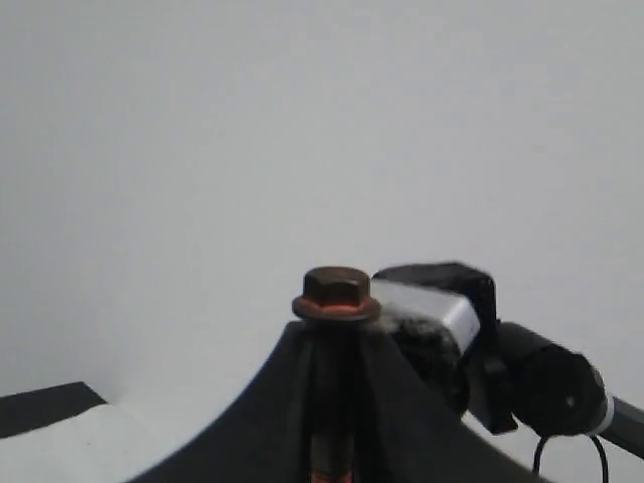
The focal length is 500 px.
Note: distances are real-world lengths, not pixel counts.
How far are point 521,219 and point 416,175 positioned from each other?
144 mm

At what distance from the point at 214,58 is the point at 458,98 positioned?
373 millimetres

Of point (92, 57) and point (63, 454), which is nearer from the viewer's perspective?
point (63, 454)

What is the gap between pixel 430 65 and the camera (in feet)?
2.207

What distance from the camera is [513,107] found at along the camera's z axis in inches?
25.20

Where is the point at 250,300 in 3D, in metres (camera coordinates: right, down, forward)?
(-0.109, 0.120, 0.739)

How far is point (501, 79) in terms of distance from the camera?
2.121 ft

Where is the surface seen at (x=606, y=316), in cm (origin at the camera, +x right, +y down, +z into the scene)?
(33.3, 11.4, 59.0)

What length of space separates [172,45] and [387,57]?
1.142 ft

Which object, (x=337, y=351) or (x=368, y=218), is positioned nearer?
(x=337, y=351)

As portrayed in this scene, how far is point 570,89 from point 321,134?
0.324 meters

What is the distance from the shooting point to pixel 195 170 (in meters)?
0.775

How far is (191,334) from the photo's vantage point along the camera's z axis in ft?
2.513

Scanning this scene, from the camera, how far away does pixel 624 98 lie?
60.2 cm

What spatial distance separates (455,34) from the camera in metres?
0.666

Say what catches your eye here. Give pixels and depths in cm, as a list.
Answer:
- rusty bolt (334,295): 10.5 cm

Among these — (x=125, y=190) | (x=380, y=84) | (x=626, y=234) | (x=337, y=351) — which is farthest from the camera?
(x=125, y=190)

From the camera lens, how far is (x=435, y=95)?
668 mm
